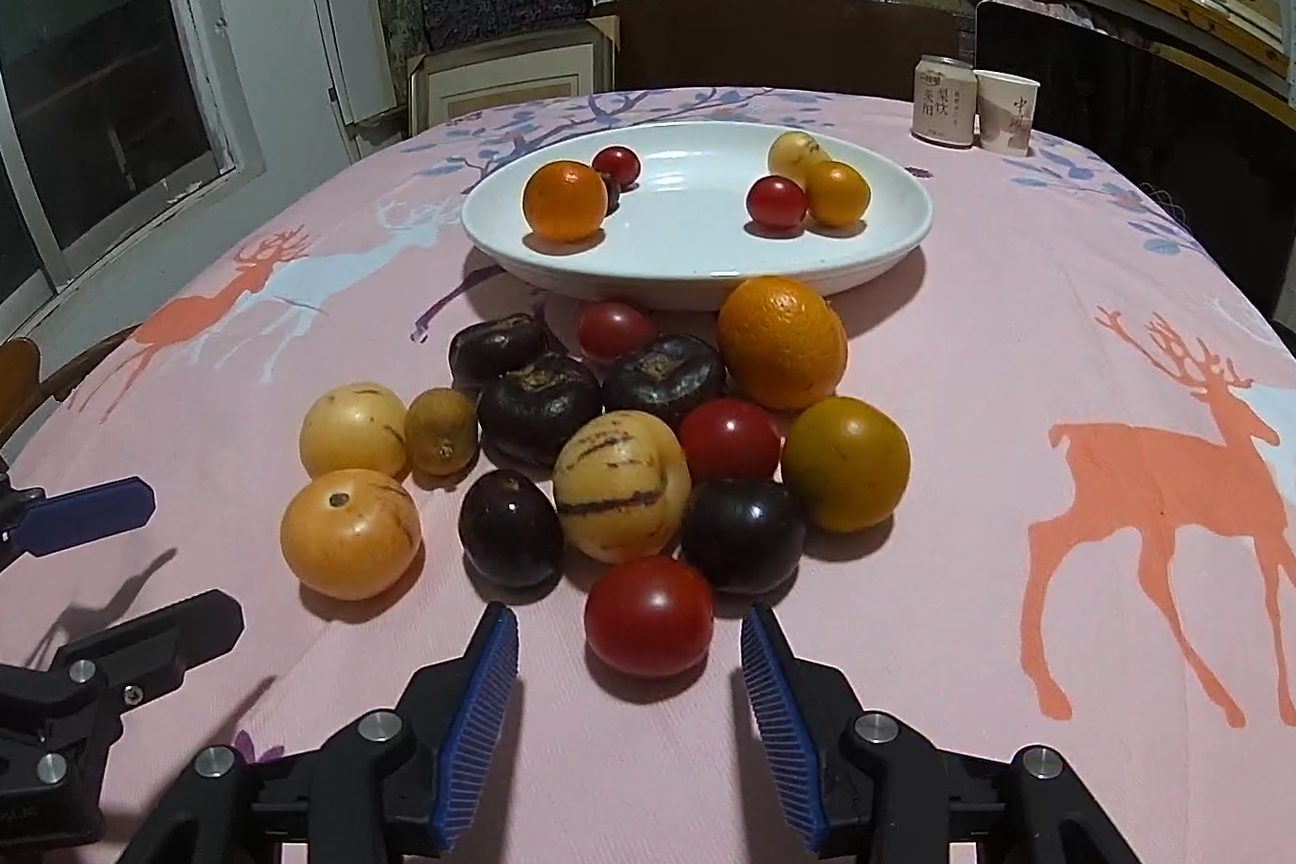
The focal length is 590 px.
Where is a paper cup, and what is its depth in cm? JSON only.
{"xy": [1004, 111], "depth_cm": 40.2}
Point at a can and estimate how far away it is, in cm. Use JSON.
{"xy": [946, 99], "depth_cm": 41.5}
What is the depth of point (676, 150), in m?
0.375
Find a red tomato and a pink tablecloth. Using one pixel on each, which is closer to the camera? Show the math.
Red tomato: at (649, 615), depth ≈ 12.7 cm
Pink tablecloth: at (1055, 355), depth ≈ 20.9 cm
Compare the depths: 12.7 < 20.9
Answer: red tomato
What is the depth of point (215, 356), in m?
0.284
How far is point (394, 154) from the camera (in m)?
0.543
